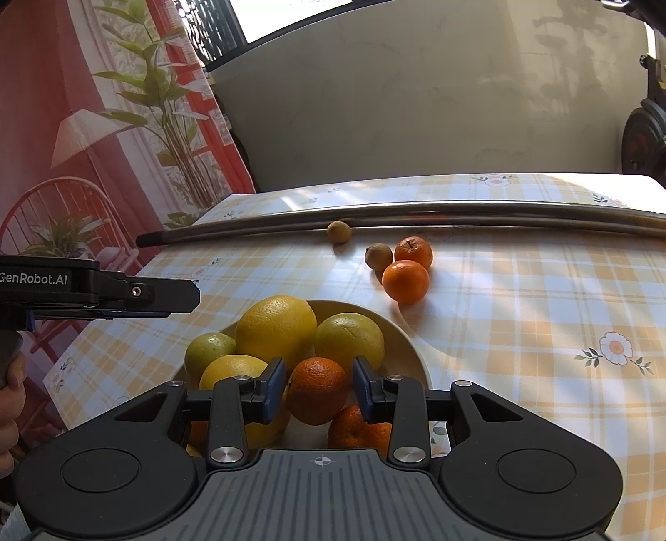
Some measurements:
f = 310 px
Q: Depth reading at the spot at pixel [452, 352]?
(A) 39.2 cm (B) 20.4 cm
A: B
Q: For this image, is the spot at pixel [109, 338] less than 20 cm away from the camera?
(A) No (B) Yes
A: A
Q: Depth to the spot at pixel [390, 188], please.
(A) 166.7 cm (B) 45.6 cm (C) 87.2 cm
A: B
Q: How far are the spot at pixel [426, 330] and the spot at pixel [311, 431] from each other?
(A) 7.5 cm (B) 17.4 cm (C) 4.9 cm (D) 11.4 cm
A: D
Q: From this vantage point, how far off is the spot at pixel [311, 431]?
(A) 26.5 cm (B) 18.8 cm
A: B
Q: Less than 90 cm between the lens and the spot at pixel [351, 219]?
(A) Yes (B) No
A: A
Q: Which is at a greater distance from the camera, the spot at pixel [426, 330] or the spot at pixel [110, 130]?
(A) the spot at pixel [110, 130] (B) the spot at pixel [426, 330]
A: A
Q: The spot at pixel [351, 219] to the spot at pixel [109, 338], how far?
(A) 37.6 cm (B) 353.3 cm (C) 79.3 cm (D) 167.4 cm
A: A
